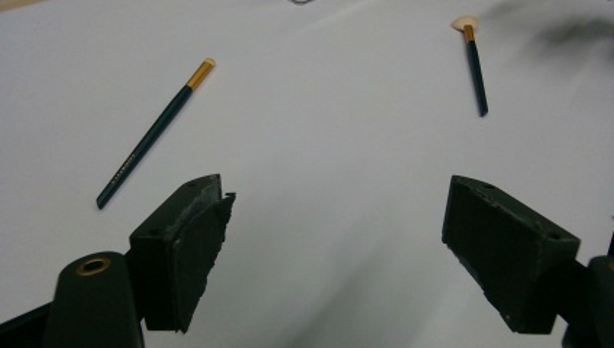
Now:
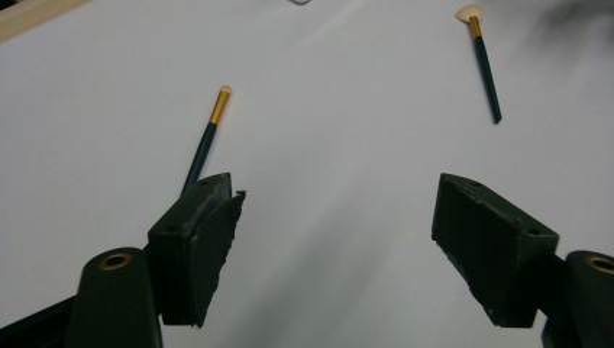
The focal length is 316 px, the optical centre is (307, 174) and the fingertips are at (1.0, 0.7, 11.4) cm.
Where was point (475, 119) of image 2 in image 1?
[462, 113]
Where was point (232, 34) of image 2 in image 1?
[228, 20]
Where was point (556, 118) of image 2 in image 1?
[548, 118]
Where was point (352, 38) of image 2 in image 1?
[346, 34]
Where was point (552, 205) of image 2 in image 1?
[537, 197]
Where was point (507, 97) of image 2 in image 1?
[496, 94]
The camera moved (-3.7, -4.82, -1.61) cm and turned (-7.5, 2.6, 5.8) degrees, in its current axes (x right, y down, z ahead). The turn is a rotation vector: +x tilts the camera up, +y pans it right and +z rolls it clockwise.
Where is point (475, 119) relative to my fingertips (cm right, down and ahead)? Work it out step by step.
In image 1: (462, 113)
Lens distortion: small
Corrected for the turn = (462, 113) rotated by (7.5, -2.6, -5.8) degrees = (441, 55)
Shift in y = 55 - 119 = -64 px
Pixels from centre = 55 - 174 = -119 px
Depth = (focal length · move down - pixels from centre · move ahead) / shift = (316 · (-4.82) - (-119) · (-1.61)) / (-64) = (-1523.12 - 191.59) / (-64) = -1714.71 / (-64) = 26.8 cm
Right of the camera ≈ 14.5 cm
Down from the camera ≈ -4.6 cm
From the fingertips = (right, down, depth) - fingertips = (14.5, -4.6, 26.8) - (1.0, 0.7, 11.4) = (13.5, -5.3, 15.4) cm
Between the fingers? no
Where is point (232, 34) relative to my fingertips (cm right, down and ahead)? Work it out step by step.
In image 1: (228, 20)
Lens distortion: small
Corrected for the turn = (228, 20) rotated by (7.5, -2.6, -5.8) degrees = (187, -27)
Shift in y = -27 - 34 = -61 px
Pixels from centre = -27 - 174 = -201 px
Depth = (focal length · move down - pixels from centre · move ahead) / shift = (316 · (-4.82) - (-201) · (-1.61)) / (-61) = (-1523.12 - 323.61) / (-61) = -1846.73 / (-61) = 30.3 cm
Right of the camera = (x - centre x) · depth / focal length = (232 - 307) · 30.3 / 316 = -7.2 cm
Down from the camera = (y - centre y) · depth / focal length = (34 - 174) · 30.3 / 316 = -13.4 cm
From the fingertips = (right, down, depth) - fingertips = (-7.2, -13.4, 30.3) - (1.0, 0.7, 11.4) = (-8.2, -14.1, 18.9) cm
Between the fingers? no
